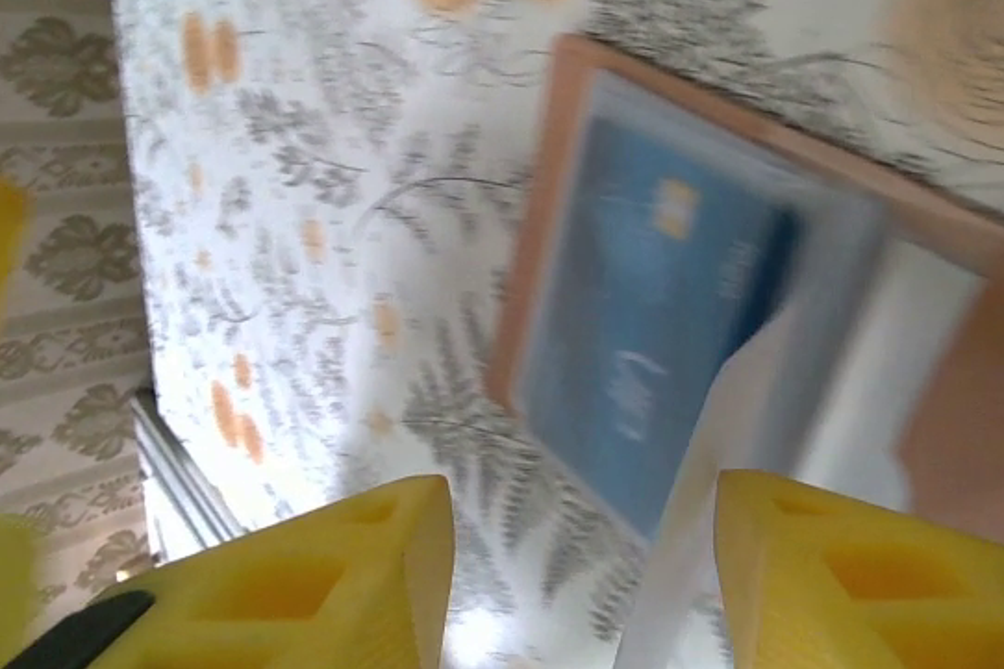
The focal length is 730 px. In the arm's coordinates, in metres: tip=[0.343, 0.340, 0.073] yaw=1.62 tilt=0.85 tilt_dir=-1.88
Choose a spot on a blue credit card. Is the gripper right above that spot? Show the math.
Blue credit card: pixel (675, 254)
Spot straight below the gripper: (825, 376)
Offset right in the picture ≈ -0.027 m
Offset up in the picture ≈ 0.021 m
Picture right, in the arm's axes = (cos(yaw), sin(yaw)) = (cos(1.62), sin(1.62)) = (-0.049, 0.999)
Picture up, in the arm's axes = (-sin(yaw), cos(yaw)) = (-0.999, -0.049)
Move = offset right · picture right + offset up · picture up = -0.027 · (-0.049, 0.999) + 0.021 · (-0.999, -0.049) = (-0.020, -0.028) m
Goal = tip + move = (0.343, 0.340) + (-0.020, -0.028) = (0.323, 0.312) m
Length of the move = √((-0.020)² + (-0.028)²) = 0.034 m
Lined up (within 0.02 m)? 0.034 ≥ 0.02, so no
